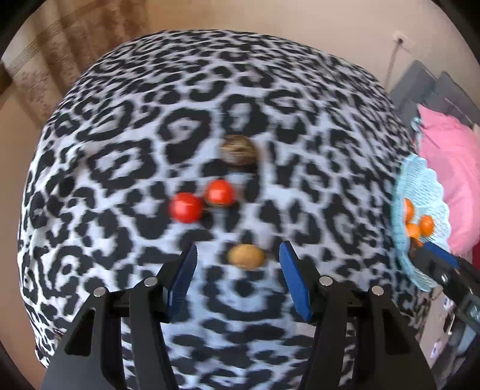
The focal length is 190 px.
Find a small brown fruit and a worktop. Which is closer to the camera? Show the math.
Small brown fruit: pixel (246, 256), depth ≈ 15.5 cm
Worktop: pixel (210, 105), depth ≈ 21.5 cm
Depths: 15.5 < 21.5
Closer: small brown fruit
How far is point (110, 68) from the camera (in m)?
0.224
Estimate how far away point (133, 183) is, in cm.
17.9
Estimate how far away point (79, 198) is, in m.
0.162
